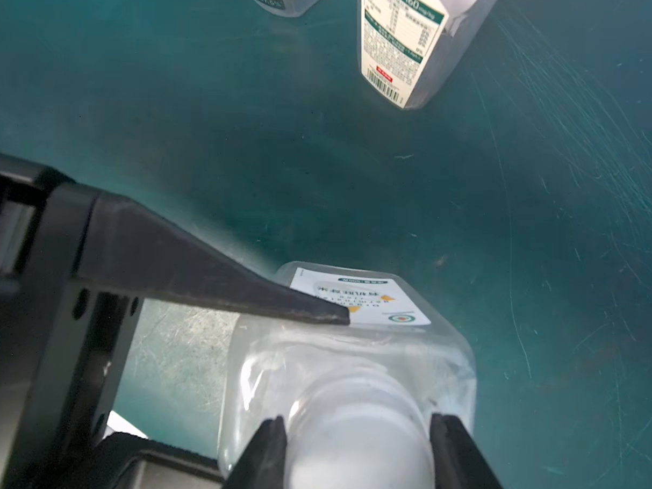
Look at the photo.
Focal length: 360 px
- the surface at (49, 76) depth: 27.2 cm.
- viewer distance to the surface at (324, 268): 25.8 cm.
- farther item, the surface at (553, 359) vs the surface at (89, 206): The surface at (553, 359).
- the surface at (142, 108) range from camera: 26.8 cm.
- sensor-to-surface at (366, 6) distance: 16.7 cm.
- sensor-to-surface at (495, 73) distance: 25.3 cm.
- direct distance the surface at (49, 76)–the surface at (324, 268): 23.9 cm.
- range the surface at (142, 108) to the surface at (495, 73): 25.8 cm.
